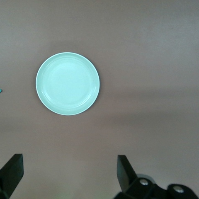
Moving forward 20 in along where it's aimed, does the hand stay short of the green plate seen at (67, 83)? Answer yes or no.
No
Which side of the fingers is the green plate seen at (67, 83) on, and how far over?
Left 1.3 in
